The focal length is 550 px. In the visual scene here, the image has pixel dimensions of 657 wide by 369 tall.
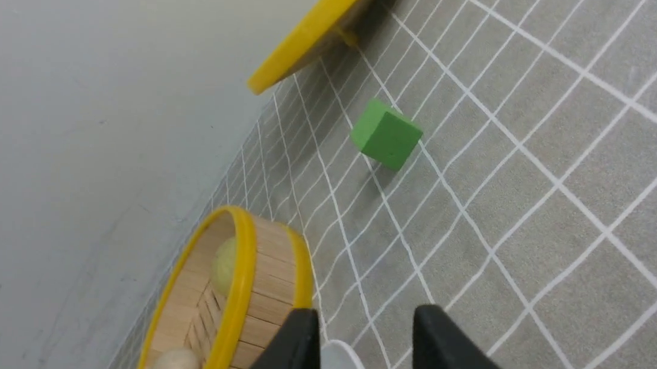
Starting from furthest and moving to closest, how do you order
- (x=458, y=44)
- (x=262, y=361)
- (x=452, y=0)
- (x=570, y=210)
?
(x=452, y=0)
(x=458, y=44)
(x=570, y=210)
(x=262, y=361)

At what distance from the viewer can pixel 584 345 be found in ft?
0.735

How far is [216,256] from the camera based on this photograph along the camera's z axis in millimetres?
577

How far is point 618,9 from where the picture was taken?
0.935ft

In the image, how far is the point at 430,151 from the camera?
1.252ft

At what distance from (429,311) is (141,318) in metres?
0.969

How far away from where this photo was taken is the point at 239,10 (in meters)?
0.739

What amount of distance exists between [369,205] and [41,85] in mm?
555

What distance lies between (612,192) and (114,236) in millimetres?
825

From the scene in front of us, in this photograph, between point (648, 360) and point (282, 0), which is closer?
point (648, 360)

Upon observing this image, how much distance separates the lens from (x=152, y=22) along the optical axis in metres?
0.732

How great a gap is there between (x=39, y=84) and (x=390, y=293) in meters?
0.623

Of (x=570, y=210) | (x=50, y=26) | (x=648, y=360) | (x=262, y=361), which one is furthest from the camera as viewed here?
(x=50, y=26)

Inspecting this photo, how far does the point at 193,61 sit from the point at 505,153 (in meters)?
0.558

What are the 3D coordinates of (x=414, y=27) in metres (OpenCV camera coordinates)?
(0.075, -0.138, 0.485)

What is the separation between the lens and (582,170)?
26.2cm

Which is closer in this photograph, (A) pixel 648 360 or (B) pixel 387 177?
(A) pixel 648 360

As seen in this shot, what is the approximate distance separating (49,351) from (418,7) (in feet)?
3.052

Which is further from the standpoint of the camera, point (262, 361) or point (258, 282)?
point (258, 282)

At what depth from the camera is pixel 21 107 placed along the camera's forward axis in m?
0.770

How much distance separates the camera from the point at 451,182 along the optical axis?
34.7 centimetres

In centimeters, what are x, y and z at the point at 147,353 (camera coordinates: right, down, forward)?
(-18.5, 17.4, 56.3)

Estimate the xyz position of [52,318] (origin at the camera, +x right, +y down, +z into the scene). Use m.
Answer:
(-0.491, 0.240, 0.983)
